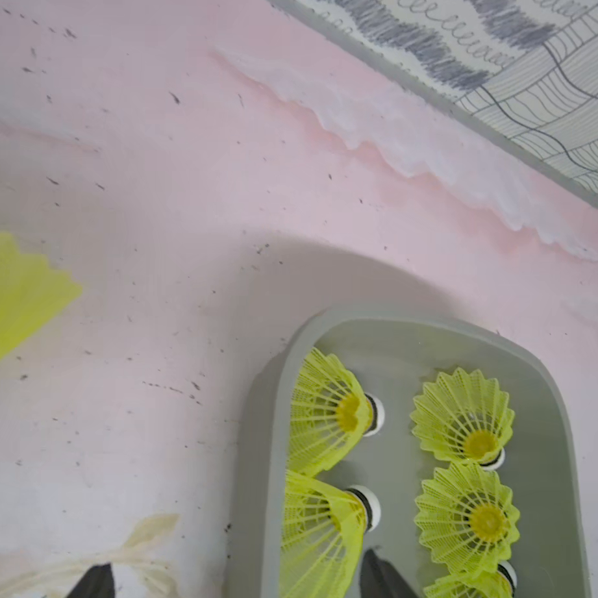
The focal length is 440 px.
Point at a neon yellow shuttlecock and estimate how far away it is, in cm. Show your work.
Location: (463, 415)
Opposite edges: (457, 462), (467, 372)
Size in pixels = √((467 - 457)² + (462 - 372)²) = 91 px
True size ≈ 5.9 cm
Depth = focal length × true size / size in pixels = 440 × 5.9 / 91 = 28.5 cm
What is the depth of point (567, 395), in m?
0.437
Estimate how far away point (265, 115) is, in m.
0.296
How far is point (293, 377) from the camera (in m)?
0.195
